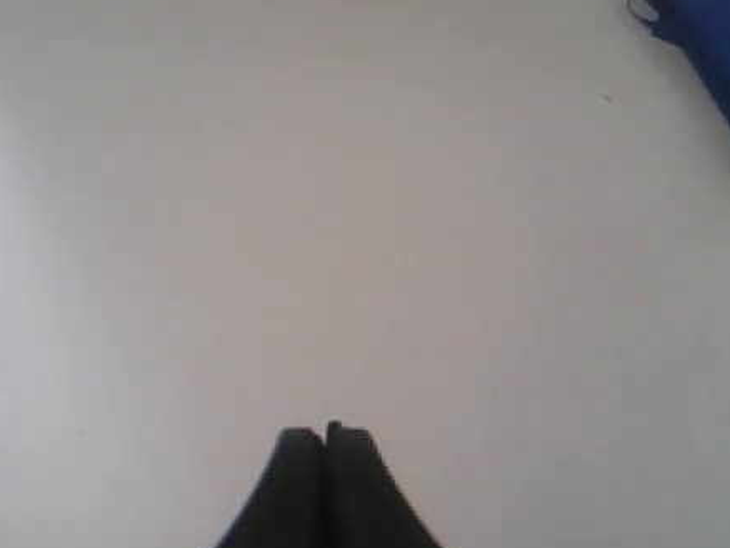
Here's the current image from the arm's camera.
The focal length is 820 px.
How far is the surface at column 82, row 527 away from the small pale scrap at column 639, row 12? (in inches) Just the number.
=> 15.3
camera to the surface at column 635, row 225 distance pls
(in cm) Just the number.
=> 33.6
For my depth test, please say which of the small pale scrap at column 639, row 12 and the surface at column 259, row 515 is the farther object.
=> small pale scrap at column 639, row 12
